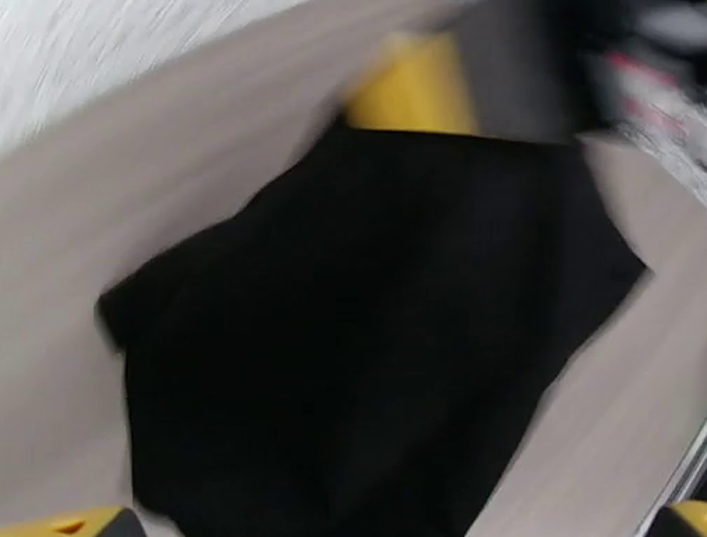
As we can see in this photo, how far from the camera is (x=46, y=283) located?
48.1 cm

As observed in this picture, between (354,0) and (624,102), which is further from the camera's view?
(354,0)

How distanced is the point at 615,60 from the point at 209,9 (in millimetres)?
636

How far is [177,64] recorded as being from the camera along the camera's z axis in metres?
0.672

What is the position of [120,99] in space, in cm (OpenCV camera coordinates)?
(-27.4, -19.7, 62.6)

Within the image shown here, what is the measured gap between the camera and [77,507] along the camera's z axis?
0.378 metres

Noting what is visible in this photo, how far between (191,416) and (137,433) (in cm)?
4.7

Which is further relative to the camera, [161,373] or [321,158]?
[161,373]

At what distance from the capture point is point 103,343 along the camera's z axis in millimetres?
458

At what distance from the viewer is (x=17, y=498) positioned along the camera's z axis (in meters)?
0.371

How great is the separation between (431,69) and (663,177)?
62.1 centimetres

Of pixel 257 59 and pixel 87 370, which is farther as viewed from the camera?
pixel 257 59

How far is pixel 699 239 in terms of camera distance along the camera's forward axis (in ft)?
2.041

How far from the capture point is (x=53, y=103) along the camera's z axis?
593mm

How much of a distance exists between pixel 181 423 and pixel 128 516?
356 millimetres

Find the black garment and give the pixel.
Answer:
[360,394]

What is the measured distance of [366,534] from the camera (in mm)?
393

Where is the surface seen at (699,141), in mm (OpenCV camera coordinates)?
(473, -177, 686)
